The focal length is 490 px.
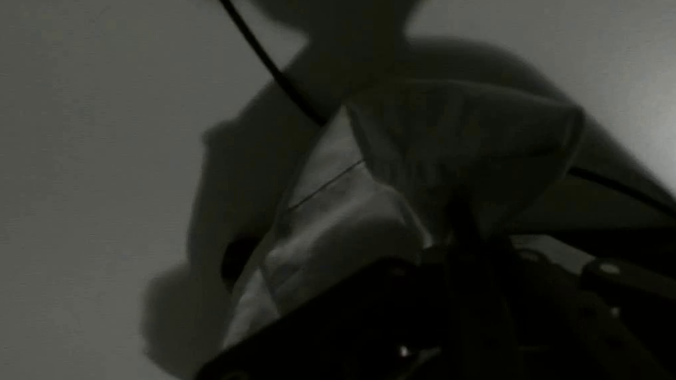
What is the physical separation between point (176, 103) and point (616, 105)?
19.1 cm

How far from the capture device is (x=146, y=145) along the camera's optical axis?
251 millimetres

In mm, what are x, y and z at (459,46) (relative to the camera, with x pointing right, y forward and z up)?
(48, 190, 57)

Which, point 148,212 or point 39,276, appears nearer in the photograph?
point 148,212

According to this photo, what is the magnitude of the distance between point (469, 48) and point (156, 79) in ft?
0.453

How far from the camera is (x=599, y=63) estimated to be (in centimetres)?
18.3

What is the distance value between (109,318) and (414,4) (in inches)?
11.42

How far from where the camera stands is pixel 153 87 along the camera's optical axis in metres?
0.229

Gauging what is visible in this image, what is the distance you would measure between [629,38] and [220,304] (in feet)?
0.861

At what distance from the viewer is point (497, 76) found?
0.636 ft

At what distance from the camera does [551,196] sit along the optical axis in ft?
0.729

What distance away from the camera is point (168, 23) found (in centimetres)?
20.9

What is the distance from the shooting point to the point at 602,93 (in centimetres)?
19.0

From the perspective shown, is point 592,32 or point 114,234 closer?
point 592,32

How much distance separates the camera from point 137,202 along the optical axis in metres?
0.275

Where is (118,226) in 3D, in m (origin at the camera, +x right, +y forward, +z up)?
(-0.124, 0.290, -0.020)

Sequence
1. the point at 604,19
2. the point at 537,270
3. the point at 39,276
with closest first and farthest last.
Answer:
the point at 537,270
the point at 604,19
the point at 39,276

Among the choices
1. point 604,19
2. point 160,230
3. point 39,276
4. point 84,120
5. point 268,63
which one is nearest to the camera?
point 604,19

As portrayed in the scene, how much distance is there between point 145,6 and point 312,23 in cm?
7.0

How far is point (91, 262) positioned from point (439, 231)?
0.241 m

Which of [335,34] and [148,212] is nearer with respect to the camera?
[335,34]

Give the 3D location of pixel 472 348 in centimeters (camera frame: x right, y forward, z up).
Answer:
(2.4, 8.6, -2.8)

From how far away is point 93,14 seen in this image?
0.701 ft
